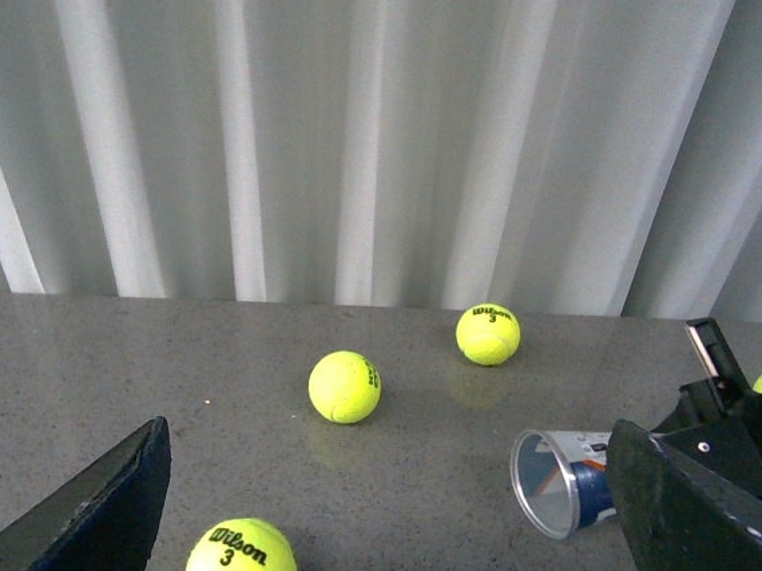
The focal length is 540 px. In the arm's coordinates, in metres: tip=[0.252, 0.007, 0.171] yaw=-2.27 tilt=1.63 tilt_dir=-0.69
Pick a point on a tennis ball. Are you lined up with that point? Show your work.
Tennis ball: at (242, 567)
Going straight down, the gripper lands: below the picture
Error right in the picture ≈ -0.057 m
Error up in the picture ≈ 0.133 m
Picture right, in the arm's axes = (cos(yaw), sin(yaw)) = (cos(-2.27), sin(-2.27)) = (-0.644, -0.765)
Picture up, in the arm's axes = (-sin(yaw), cos(yaw)) = (0.765, -0.644)
Move = error right × picture right + error up × picture up = -0.057 × (-0.644, -0.765) + 0.133 × (0.765, -0.644) = (0.138, -0.042) m
Target = tip + move = (0.252, 0.007) + (0.138, -0.042) = (0.390, -0.035) m
Distance to move = √(0.138² + (-0.042)²) = 0.144 m
Lined up (within 0.02 m)? 0.144 ≥ 0.02, so no
